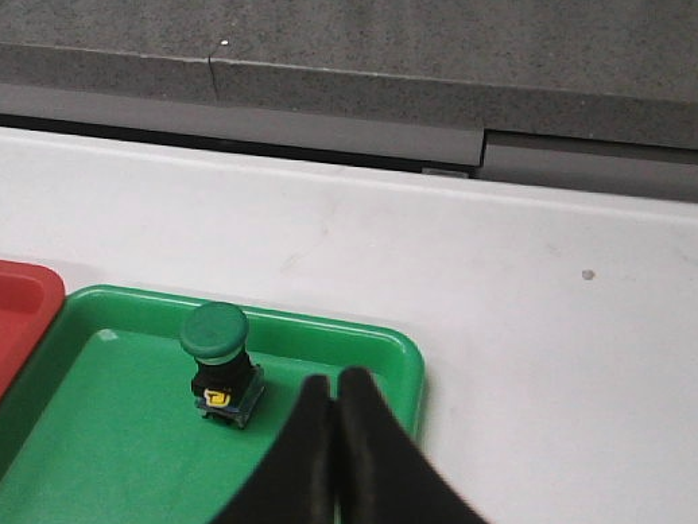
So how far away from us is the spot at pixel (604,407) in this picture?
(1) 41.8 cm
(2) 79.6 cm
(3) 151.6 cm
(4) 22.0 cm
(1)
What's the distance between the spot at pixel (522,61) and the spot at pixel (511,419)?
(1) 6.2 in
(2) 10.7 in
(2)
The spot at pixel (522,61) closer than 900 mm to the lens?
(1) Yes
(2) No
(1)
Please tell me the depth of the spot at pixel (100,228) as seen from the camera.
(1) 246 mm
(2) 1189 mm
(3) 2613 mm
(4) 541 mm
(4)
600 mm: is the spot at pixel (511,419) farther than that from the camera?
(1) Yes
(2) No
(2)
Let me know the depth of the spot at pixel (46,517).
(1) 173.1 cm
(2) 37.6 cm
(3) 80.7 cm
(2)
